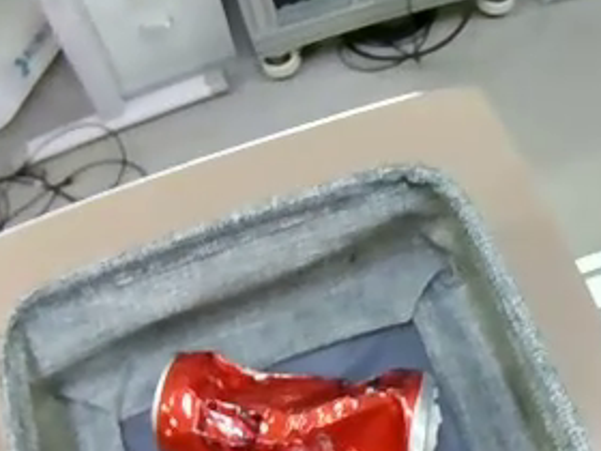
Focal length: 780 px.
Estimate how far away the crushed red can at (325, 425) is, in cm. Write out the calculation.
Physical span ≈ 12.7 cm
Edge pixels: (152, 410), (437, 435)
Span in pixels = sqrt((437 - 152)^2 + (435 - 410)^2) = 286 px
Distance = focal length * physical span / span in pixels = 780 * 12.7 / 286 = 34.6 cm
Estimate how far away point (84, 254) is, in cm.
43.1
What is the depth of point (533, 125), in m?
1.502
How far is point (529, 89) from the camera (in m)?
1.539
